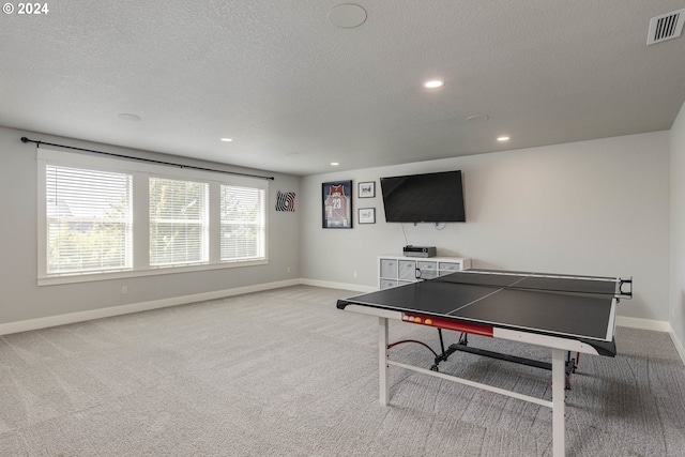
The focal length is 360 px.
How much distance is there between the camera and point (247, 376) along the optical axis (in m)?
3.07

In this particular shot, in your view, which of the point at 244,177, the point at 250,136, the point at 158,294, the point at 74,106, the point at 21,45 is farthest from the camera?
the point at 244,177

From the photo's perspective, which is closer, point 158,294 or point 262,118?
point 262,118

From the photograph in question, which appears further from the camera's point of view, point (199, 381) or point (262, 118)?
point (262, 118)

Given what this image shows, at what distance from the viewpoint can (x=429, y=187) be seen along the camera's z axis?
6.13 m

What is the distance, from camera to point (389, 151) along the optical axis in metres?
5.61

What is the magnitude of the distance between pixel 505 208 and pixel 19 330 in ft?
22.3

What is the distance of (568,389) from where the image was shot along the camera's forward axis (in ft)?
8.99

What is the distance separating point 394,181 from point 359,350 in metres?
3.60

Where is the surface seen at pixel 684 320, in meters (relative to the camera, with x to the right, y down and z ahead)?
(3.23, 0.87, 3.38)

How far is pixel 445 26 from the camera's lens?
2.18 m

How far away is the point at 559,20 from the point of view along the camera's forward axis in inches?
83.1

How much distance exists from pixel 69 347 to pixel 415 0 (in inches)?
179

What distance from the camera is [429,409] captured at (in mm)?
2488

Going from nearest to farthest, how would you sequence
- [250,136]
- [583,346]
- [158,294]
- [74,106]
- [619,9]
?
[583,346] < [619,9] < [74,106] < [250,136] < [158,294]

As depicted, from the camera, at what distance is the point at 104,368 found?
10.6 ft

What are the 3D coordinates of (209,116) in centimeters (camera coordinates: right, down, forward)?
(-143, -120, 383)

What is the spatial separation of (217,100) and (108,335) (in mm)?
3064

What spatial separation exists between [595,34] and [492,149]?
10.9 feet

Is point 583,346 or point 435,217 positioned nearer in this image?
point 583,346

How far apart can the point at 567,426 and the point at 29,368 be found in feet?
14.3

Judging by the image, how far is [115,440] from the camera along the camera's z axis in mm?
2125

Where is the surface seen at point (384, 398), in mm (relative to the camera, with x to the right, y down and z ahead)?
(299, 1204, 2531)
